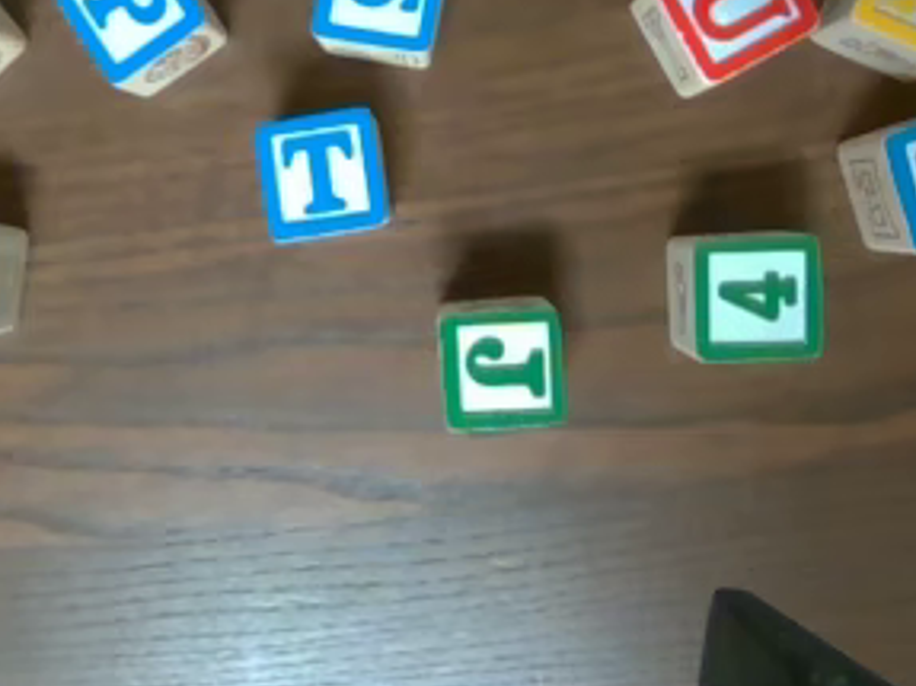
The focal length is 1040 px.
If I flick the green-edged block at <742, 275> sideways toward whichever left-or-right border of the image is closest, does it go right or left?
A) right
B) left

A) right

To move the green-edged block at <742, 275> onto the spot of the green block at <499, 336> by the shortest path, which way does it go in the image, right or left?
A) right
B) left

B) left

